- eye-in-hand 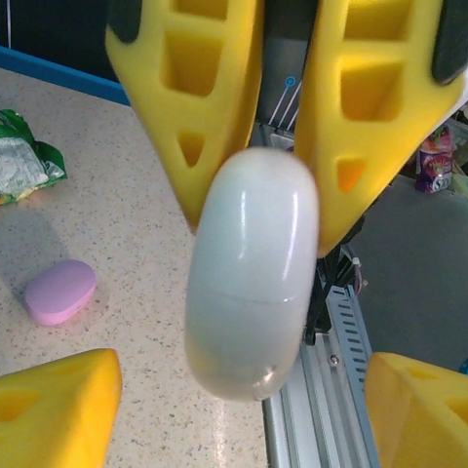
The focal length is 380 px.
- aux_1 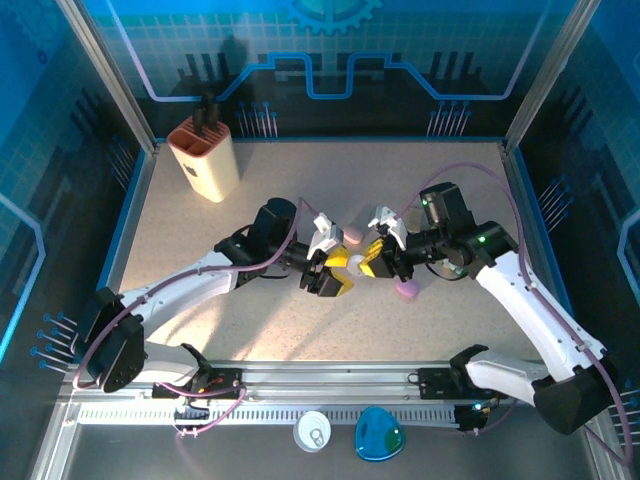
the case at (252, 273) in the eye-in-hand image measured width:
2.0 cm.
